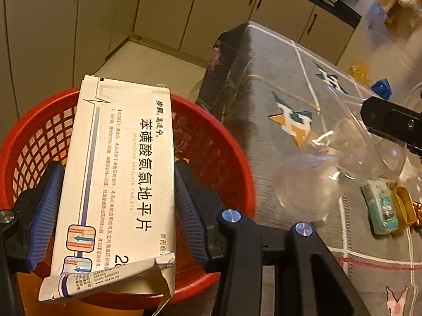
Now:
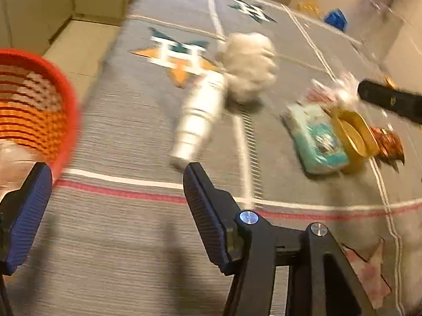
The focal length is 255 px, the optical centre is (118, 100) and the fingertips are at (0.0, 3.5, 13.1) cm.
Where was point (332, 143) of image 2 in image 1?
[391, 211]
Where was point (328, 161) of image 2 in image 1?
[388, 225]
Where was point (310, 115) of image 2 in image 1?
[380, 188]
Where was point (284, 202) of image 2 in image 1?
[362, 254]
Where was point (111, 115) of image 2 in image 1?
[268, 178]
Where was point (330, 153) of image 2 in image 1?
[389, 219]
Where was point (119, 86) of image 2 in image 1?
[267, 151]
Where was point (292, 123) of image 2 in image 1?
[369, 194]
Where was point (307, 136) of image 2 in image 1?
[378, 205]
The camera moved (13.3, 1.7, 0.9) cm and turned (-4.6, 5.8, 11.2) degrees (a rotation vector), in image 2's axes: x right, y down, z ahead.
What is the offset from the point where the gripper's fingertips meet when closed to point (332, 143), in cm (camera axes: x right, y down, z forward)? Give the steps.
In image 1: (391, 211)
Lens distortion: too large to triangulate
Depth ~ 17.8 cm
Right of the camera ~ 20.7 cm
Down from the camera ~ 4.1 cm
Offset = (right, down, depth) - fingertips = (20.7, 4.1, 17.8) - (0.0, 3.5, 13.1) = (20.7, 0.6, 4.7) cm
If I closed now, would that point be between the fingertips? no
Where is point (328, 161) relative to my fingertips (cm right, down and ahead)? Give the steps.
In image 1: (388, 225)
Lens distortion: too large to triangulate
Depth ~ 16.7 cm
Right of the camera ~ 19.0 cm
Down from the camera ~ 5.5 cm
Offset = (right, down, depth) - fingertips = (19.0, 5.5, 16.7) - (0.0, 3.5, 13.1) = (19.0, 2.0, 3.6) cm
If I closed now, would that point be between the fingertips? no
